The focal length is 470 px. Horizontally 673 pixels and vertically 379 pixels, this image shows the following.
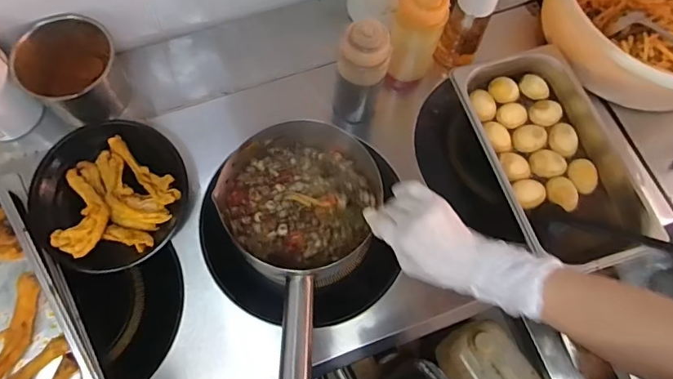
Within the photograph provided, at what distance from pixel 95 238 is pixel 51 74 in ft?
0.933

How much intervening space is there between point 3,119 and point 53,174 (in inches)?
5.63

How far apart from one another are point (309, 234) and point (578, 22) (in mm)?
495

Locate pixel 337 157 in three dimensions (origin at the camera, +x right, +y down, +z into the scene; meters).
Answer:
(0.001, -0.045, 0.675)

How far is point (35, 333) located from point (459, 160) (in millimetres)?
617

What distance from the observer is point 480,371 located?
3.651 feet

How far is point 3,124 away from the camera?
0.659m

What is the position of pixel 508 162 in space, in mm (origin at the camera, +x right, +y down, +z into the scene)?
(241, -38, 676)

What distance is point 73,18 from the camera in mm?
633

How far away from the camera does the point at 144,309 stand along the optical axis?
615 millimetres

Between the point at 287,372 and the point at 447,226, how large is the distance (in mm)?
232

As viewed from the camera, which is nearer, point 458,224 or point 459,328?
point 458,224

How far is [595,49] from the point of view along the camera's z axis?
0.704 meters

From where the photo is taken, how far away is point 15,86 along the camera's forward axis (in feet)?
2.082

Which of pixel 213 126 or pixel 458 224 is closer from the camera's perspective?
pixel 458 224

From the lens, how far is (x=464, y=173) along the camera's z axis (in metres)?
0.701

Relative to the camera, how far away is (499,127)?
0.700 m

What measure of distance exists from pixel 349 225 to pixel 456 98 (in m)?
0.255

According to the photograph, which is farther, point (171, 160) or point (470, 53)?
point (470, 53)

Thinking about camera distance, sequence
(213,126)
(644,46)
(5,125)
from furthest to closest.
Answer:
(213,126) > (644,46) > (5,125)

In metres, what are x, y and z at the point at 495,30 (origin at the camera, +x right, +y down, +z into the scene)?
(0.283, -0.283, 0.863)

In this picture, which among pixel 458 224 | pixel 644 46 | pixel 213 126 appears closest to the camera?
pixel 458 224

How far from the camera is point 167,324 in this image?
23.92 inches
